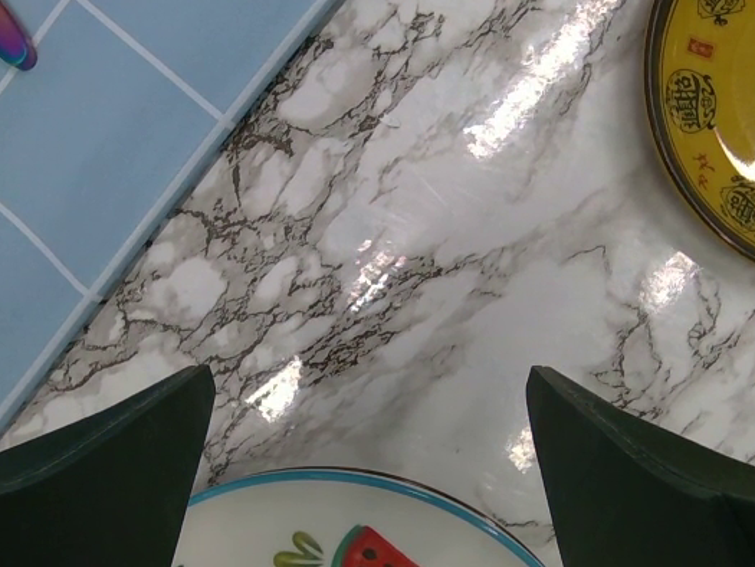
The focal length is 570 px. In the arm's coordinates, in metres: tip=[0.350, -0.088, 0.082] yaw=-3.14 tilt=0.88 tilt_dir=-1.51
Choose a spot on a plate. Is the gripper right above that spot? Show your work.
Plate: pixel (294, 557)
Where the gripper would land: (389, 358)
Error right in the picture ≈ -0.033 m
Error up in the picture ≈ -0.071 m
Picture right, in the arm's axes = (cos(yaw), sin(yaw)) = (cos(-3.14), sin(-3.14)) = (-1.000, -0.002)
Picture up, in the arm's axes = (-sin(yaw), cos(yaw)) = (0.002, -1.000)
Move = error right · picture right + error up · picture up = -0.033 · (-1.000, -0.002) + (-0.071) · (0.002, -1.000) = (0.033, 0.071) m
Target = tip + move = (0.350, -0.088) + (0.033, 0.071) = (0.383, -0.017) m
Distance to move = √(0.033² + 0.071²) = 0.078 m
Lined up (within 0.02 m)? 0.078 ≥ 0.02, so no
